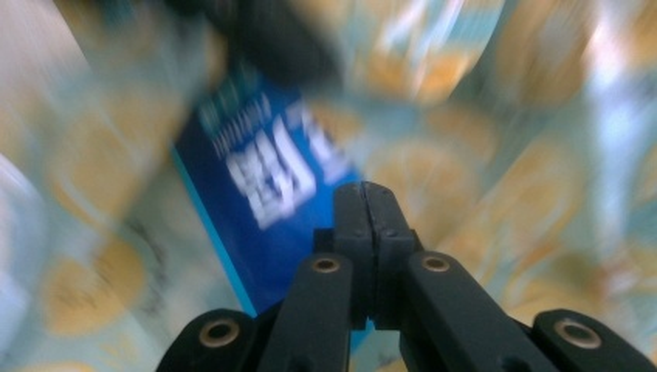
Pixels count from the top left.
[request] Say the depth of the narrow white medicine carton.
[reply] There isn't a narrow white medicine carton in this view.
[request] In this picture, how far from the camera is the surface at (194, 293)?
[reply] 175 mm
[request] Do you see a blue packet anywhere?
[reply] Yep
